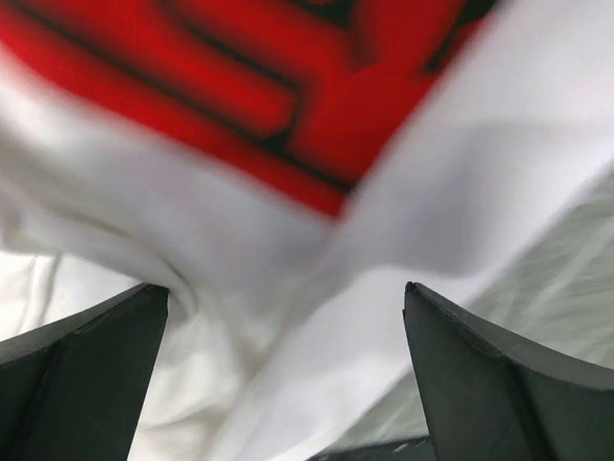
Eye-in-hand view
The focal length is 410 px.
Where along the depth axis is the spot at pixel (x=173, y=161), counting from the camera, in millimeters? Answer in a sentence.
Along the camera's viewing axis, the spot at pixel (x=173, y=161) is 127 mm out.
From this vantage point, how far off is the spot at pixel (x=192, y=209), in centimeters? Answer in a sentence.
Measured from the camera, the spot at pixel (x=192, y=209) is 13.7 cm away.
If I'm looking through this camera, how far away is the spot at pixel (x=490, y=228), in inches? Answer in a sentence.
The z-distance from the camera to the spot at pixel (x=490, y=228) is 6.7 in.
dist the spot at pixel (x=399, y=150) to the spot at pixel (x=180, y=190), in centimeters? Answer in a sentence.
Going straight from the spot at pixel (x=399, y=150) to the spot at pixel (x=180, y=190) covers 7.5 cm.
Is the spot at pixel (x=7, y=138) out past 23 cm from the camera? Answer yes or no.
No.
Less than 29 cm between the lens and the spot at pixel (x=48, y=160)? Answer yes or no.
Yes.
